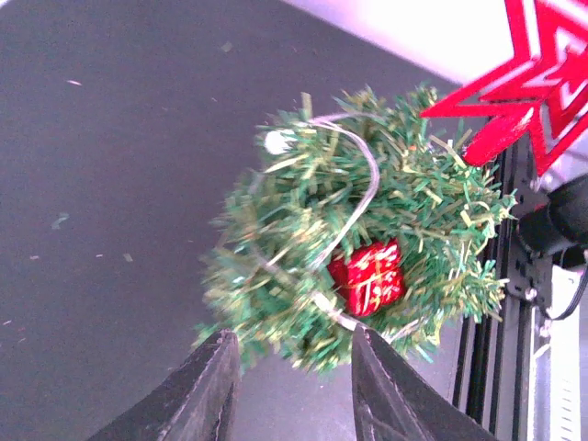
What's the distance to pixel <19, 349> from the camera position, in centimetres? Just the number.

32.7

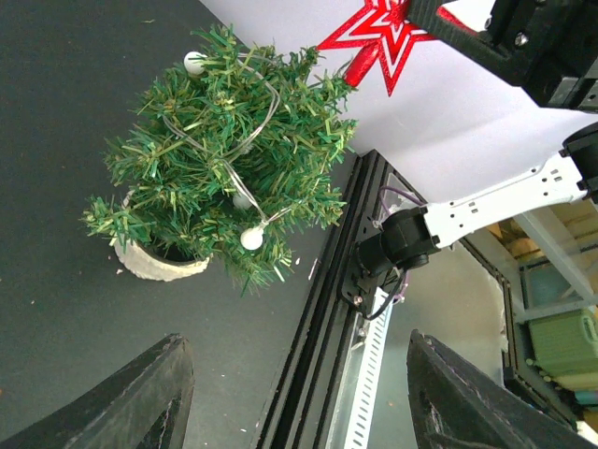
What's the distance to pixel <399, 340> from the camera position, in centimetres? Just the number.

63.2

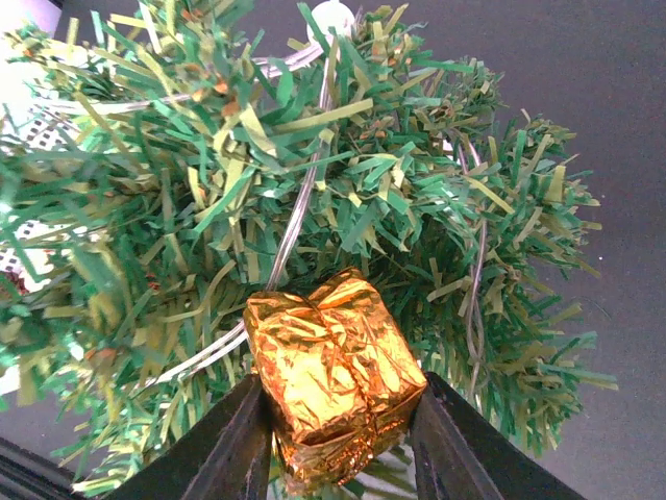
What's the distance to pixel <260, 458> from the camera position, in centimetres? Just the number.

8.2

